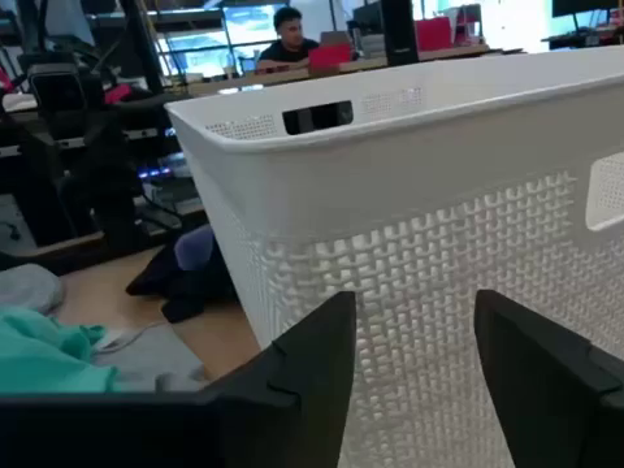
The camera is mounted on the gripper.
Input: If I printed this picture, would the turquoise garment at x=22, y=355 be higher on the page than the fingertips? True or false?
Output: False
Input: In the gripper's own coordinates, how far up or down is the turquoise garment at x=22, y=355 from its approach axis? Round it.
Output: Down: 13 cm
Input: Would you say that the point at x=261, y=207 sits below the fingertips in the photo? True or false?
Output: False
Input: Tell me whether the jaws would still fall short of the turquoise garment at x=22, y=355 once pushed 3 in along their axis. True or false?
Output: True
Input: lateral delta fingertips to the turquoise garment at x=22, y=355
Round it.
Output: Left: 27 cm
